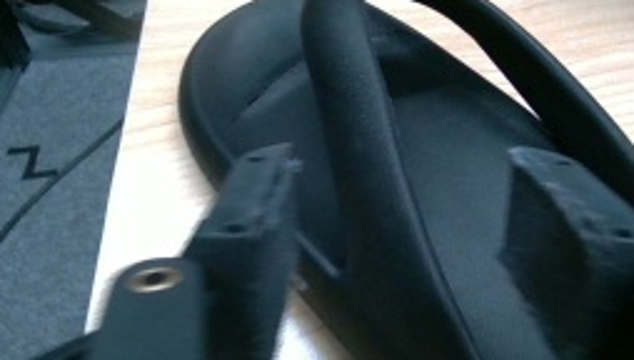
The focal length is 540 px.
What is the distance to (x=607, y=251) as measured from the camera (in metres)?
0.070

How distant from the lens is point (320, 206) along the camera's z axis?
0.189 meters

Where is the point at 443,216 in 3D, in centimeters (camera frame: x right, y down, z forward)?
(4.4, 1.3, 18.7)

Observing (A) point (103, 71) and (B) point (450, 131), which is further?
(A) point (103, 71)

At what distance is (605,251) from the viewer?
0.230 feet

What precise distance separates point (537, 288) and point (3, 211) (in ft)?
3.533

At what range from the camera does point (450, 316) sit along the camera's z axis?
102 millimetres

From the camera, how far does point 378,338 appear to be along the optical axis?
143 millimetres

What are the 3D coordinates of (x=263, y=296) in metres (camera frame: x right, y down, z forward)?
(-0.008, 0.017, 0.079)

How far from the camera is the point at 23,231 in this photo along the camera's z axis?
96.0cm

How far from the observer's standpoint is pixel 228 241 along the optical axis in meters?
0.074

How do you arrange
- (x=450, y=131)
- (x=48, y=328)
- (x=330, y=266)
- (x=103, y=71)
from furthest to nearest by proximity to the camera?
(x=103, y=71), (x=48, y=328), (x=450, y=131), (x=330, y=266)

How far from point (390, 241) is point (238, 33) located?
0.158 metres

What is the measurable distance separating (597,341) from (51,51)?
1.437m

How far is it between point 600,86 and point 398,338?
175 mm

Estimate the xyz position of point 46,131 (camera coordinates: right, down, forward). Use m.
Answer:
(-0.546, -0.099, 1.123)

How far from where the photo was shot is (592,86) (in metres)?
0.243

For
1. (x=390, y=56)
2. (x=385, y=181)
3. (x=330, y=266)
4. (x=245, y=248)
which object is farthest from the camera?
(x=390, y=56)

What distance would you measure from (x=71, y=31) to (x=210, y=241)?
144.9cm

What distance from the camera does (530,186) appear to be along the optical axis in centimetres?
8.9

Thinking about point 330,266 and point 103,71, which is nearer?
point 330,266

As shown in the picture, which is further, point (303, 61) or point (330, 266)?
point (303, 61)

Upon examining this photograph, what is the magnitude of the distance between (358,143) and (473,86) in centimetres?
10.4
